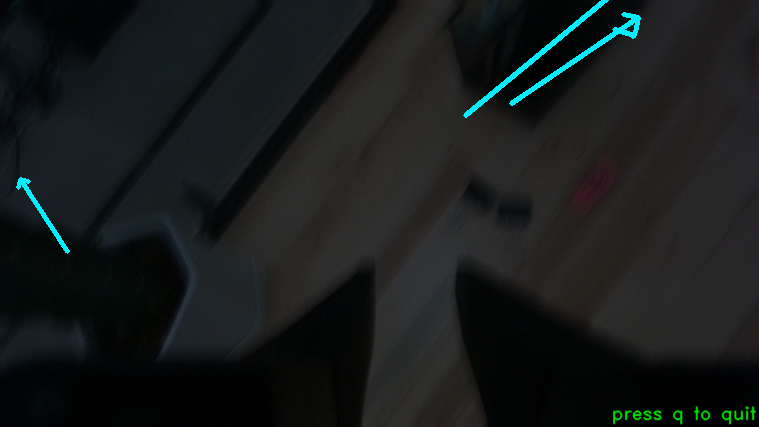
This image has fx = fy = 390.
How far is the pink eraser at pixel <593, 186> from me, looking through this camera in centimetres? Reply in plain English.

It's roughly 37.8 centimeters from the lens.

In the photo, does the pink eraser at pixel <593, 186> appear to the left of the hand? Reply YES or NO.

NO

